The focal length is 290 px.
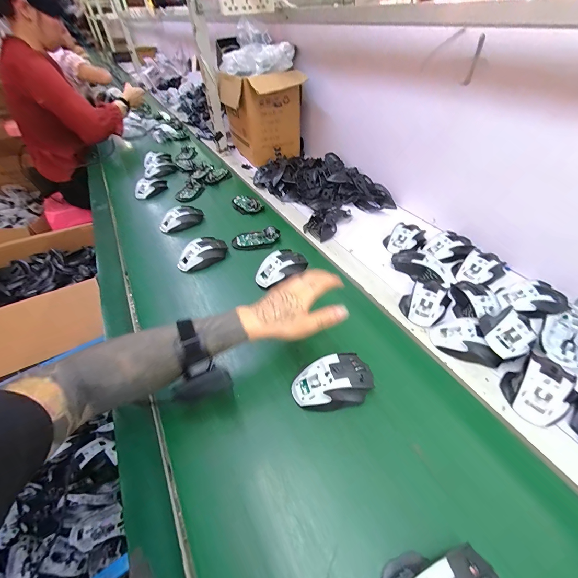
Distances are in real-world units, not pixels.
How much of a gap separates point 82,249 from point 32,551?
33.37 inches

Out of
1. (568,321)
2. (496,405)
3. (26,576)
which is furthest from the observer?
(26,576)

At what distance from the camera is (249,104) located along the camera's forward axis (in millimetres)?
902

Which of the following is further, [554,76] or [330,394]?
[554,76]

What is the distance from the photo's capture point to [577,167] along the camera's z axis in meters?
0.52

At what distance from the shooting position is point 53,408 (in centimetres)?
27.2

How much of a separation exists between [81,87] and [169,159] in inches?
55.79

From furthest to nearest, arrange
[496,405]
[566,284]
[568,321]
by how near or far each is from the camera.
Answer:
[566,284] → [568,321] → [496,405]

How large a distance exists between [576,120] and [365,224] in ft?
1.32

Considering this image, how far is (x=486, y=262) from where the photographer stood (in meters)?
0.58

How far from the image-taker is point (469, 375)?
43.6 cm

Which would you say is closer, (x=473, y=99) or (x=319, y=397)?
(x=319, y=397)

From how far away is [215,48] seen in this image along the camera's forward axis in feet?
3.32

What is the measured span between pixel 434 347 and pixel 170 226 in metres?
0.66

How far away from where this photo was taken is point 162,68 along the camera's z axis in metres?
2.23

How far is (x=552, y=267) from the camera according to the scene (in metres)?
0.57

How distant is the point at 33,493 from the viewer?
0.73 metres

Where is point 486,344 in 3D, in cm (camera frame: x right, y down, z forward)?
(29.2, 8.2, 43.4)

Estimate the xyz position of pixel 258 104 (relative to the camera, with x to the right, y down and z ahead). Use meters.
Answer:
(-0.094, -0.575, 0.914)

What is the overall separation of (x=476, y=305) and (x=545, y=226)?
244 mm

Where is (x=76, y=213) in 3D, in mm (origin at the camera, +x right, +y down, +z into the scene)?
(-951, -337, 1308)

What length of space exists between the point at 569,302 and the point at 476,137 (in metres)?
0.36
